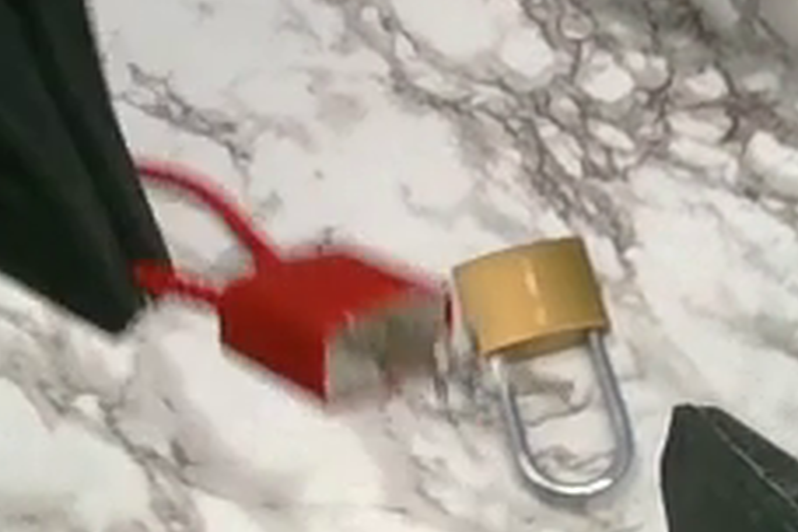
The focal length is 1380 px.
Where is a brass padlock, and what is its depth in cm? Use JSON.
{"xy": [530, 302], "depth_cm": 56.1}
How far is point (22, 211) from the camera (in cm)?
26.0
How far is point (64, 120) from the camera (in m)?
0.26
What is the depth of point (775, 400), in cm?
53.2
